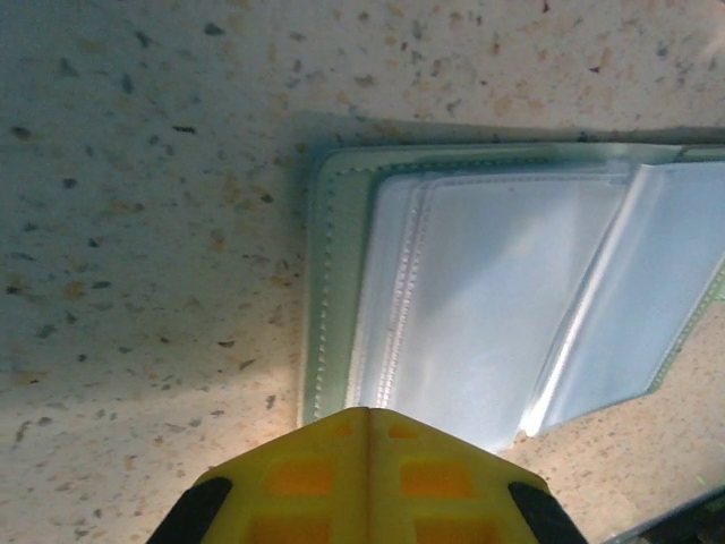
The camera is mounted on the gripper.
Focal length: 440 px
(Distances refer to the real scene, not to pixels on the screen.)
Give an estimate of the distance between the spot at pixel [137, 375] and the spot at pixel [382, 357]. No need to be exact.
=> approx 51 mm
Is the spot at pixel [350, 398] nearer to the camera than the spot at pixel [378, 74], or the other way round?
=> The spot at pixel [378, 74] is in front.
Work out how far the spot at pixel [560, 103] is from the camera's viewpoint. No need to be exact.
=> That's 96 mm.
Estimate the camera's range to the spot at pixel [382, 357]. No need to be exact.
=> It's 101 mm away.
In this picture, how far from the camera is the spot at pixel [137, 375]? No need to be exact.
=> About 87 mm from the camera.
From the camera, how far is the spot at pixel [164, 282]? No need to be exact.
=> About 80 mm.
